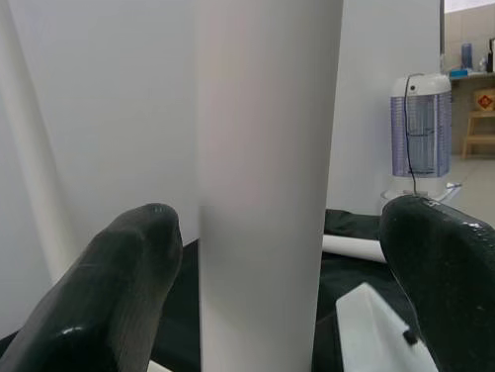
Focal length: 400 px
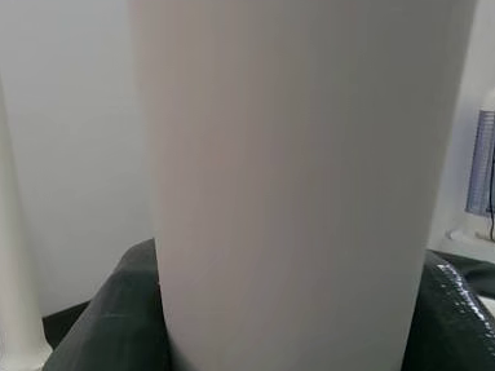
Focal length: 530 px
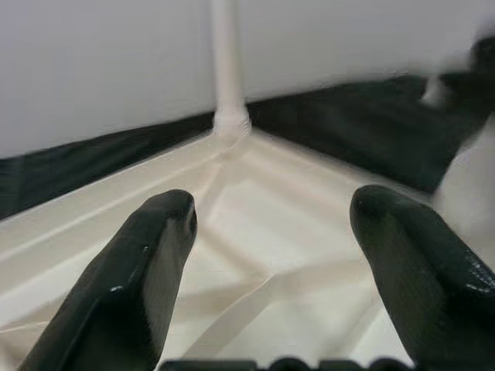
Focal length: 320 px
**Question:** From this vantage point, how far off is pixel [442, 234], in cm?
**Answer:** 6.7 centimeters.

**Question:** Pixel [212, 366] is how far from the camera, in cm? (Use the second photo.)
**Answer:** 6.0 centimeters.

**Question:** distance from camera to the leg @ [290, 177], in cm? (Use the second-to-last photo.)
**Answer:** 5.3 centimeters.

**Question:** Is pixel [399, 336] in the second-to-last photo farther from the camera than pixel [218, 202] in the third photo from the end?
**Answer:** No.

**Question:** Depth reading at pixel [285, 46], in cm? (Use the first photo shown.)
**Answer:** 8.7 centimeters.

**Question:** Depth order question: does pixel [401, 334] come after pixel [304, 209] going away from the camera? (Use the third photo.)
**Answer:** No.

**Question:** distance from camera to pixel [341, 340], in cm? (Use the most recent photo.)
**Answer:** 22.2 centimeters.

